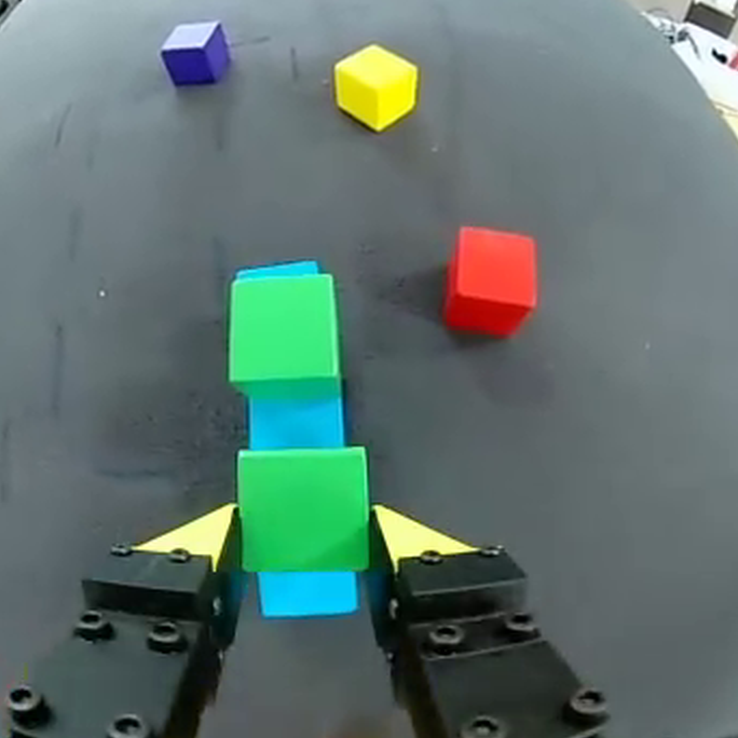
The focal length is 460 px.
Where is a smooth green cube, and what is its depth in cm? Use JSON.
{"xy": [303, 503], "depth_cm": 10.2}
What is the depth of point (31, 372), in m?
0.195
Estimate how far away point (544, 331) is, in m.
0.175
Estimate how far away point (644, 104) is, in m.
0.215
